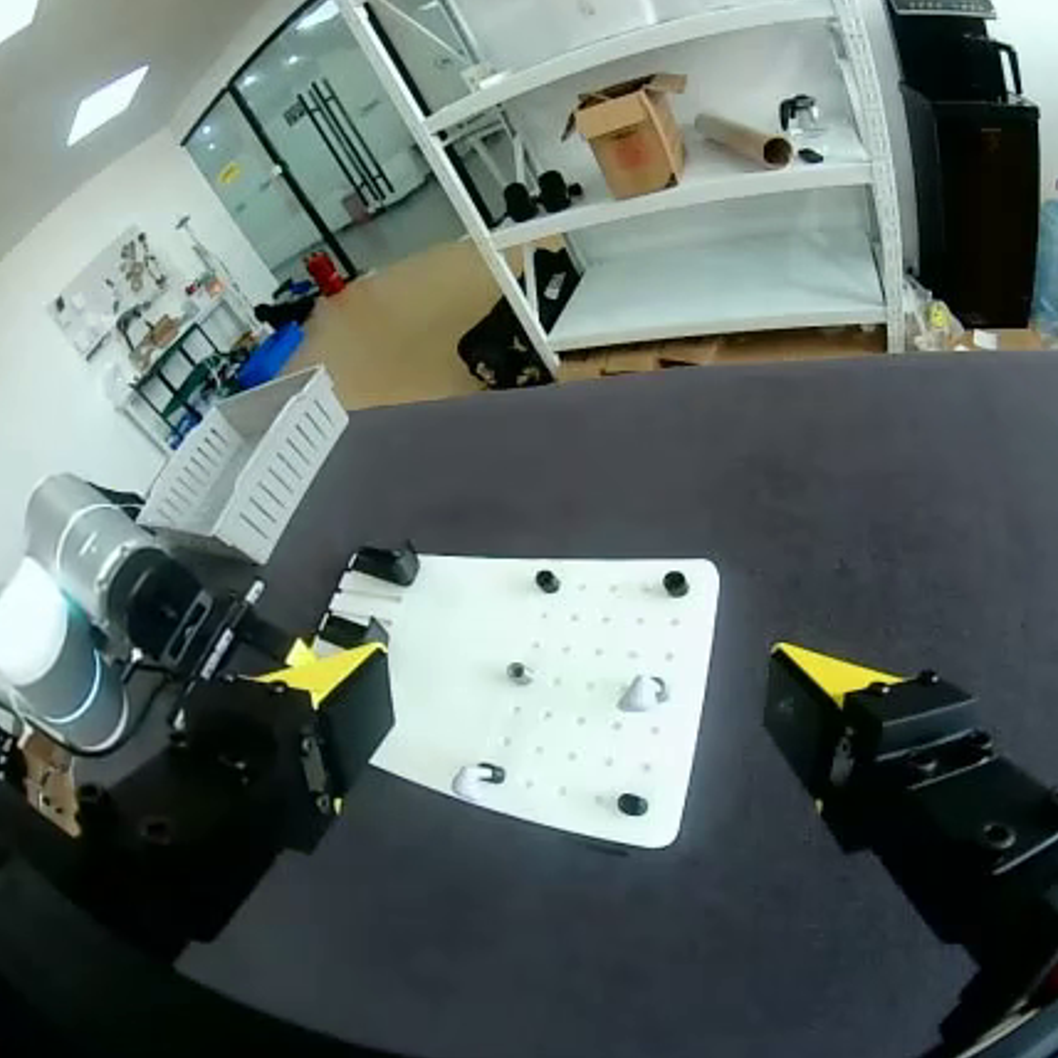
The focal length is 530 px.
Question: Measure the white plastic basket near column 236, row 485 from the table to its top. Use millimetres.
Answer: 81 millimetres

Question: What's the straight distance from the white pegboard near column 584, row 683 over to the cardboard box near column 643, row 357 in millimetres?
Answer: 1477 millimetres

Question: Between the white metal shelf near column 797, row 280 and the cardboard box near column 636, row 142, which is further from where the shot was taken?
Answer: the white metal shelf

